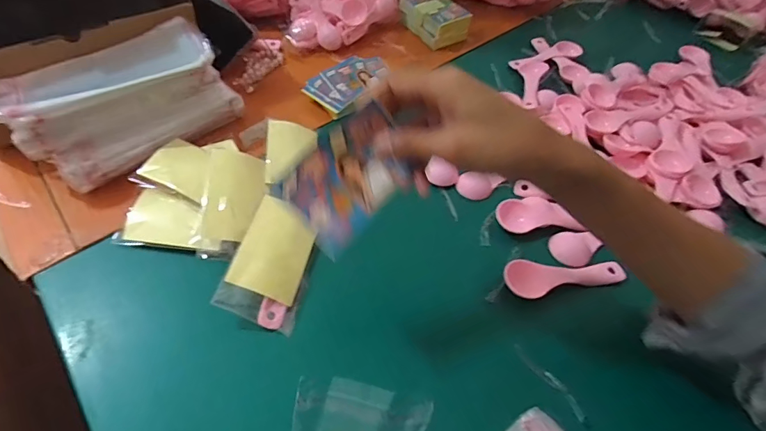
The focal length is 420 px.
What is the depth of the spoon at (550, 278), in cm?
37.4
